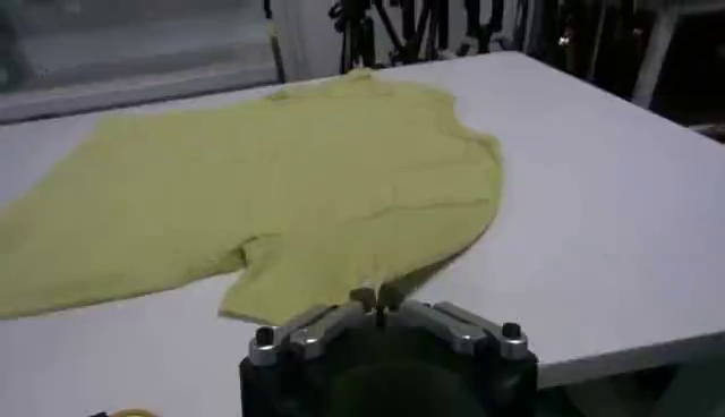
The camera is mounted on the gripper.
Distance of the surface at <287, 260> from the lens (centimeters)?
About 27.3cm.
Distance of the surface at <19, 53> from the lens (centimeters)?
About 127.2cm.
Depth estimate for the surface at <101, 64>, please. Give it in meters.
About 1.302m.
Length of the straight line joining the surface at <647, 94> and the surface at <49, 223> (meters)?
About 1.568m.
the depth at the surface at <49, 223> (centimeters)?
About 35.2cm.
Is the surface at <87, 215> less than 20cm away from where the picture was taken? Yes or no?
No.
